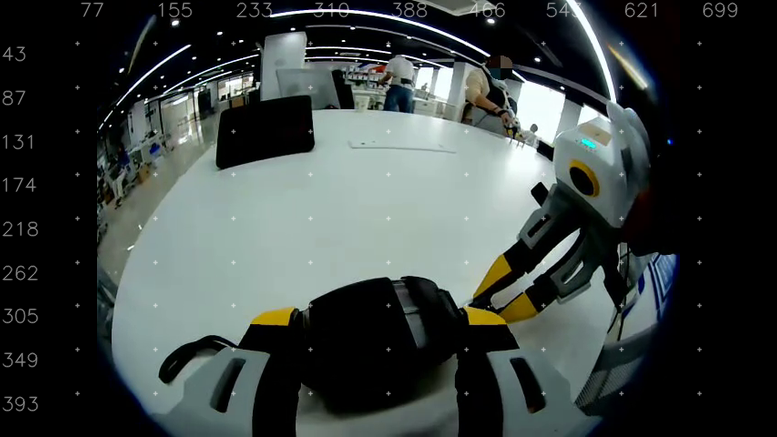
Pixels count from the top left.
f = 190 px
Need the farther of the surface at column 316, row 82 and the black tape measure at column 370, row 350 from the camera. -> The surface at column 316, row 82.
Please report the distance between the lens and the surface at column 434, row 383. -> ~10.2 cm.
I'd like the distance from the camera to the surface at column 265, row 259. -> ~16.4 cm.
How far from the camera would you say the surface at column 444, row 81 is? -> ~468.2 cm.
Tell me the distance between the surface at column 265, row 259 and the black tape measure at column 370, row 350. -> ~15.3 cm.
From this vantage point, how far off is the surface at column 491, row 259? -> ~20.7 cm.
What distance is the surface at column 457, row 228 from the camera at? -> ~24.3 cm.
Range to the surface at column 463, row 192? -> ~32.3 cm.
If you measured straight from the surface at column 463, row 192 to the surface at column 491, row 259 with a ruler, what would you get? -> ~15.3 cm.
